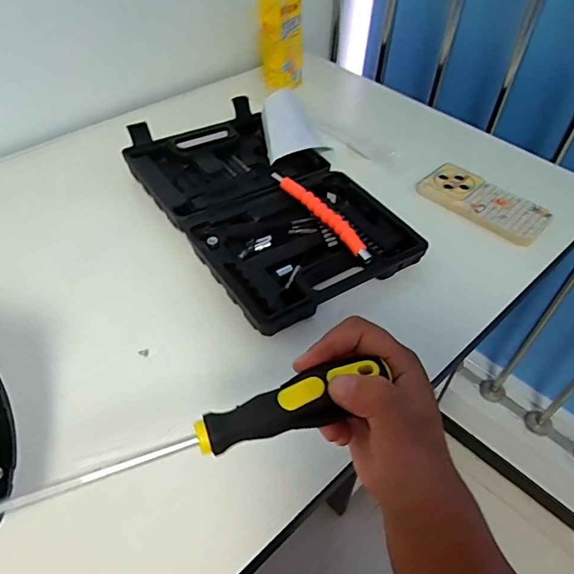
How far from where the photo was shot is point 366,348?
0.822 ft

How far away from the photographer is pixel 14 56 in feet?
2.966

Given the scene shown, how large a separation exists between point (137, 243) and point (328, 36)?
647 mm

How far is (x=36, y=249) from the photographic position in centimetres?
55.1

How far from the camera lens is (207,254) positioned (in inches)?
18.71

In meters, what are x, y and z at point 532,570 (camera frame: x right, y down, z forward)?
(0.589, 0.681, 1.042)

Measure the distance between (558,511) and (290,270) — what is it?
3.350 ft

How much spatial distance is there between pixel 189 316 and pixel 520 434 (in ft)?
3.045

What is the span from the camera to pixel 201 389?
0.427 metres

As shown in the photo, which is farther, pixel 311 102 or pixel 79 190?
pixel 311 102

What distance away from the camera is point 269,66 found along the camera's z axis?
31.01 inches

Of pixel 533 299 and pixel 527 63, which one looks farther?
pixel 533 299

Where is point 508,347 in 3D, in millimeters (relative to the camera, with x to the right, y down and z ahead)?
(531, 150, 1093)

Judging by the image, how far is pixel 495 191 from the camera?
0.595m

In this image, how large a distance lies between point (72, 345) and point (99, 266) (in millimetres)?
106

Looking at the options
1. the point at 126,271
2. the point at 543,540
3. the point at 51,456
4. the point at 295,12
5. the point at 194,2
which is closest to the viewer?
the point at 51,456

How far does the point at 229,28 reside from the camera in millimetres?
969

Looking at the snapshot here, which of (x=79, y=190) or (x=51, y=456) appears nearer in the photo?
(x=51, y=456)

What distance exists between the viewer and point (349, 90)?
0.934m

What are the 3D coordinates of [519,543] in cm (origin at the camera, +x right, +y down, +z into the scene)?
(56.5, 62.6, 106.5)

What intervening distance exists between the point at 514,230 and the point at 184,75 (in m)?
0.751

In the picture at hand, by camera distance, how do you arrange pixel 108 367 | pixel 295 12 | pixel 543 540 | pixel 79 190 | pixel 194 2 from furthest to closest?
pixel 543 540
pixel 194 2
pixel 295 12
pixel 79 190
pixel 108 367

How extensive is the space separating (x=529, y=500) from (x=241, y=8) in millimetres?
1257
